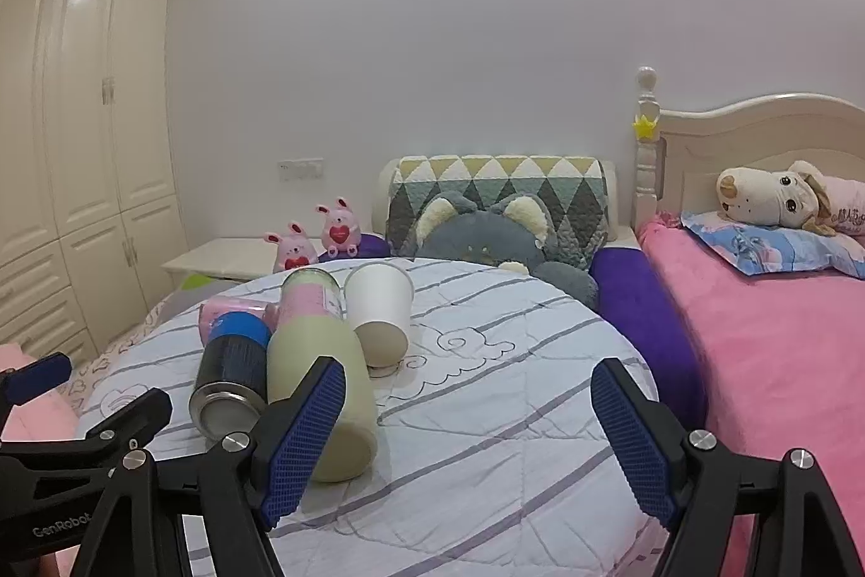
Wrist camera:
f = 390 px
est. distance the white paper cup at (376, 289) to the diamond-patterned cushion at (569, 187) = 0.85m
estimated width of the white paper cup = 0.06m
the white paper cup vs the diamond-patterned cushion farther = the diamond-patterned cushion
